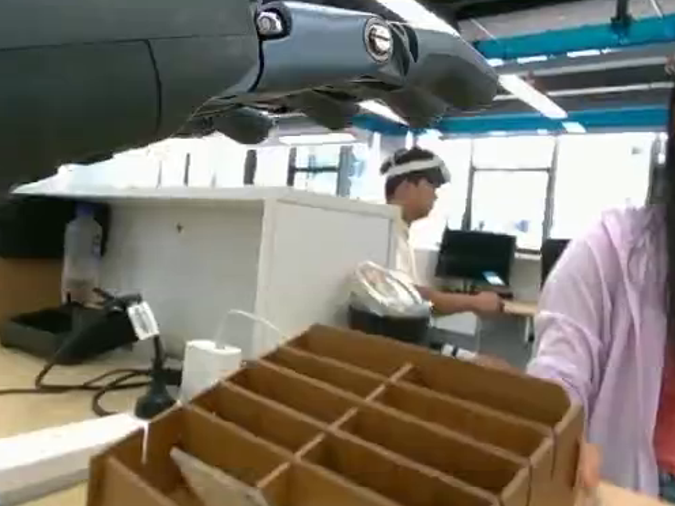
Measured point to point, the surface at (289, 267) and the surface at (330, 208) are 0.080 meters apart.
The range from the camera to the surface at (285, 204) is 0.568 meters.
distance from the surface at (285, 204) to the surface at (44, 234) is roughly 0.635 meters
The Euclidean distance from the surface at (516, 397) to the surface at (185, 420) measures 0.191 meters.
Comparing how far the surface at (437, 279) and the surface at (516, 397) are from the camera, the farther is the surface at (437, 279).
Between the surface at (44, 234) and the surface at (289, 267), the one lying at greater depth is the surface at (44, 234).
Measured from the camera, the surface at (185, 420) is 0.349 meters away.
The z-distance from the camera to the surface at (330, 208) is 0.611 meters.
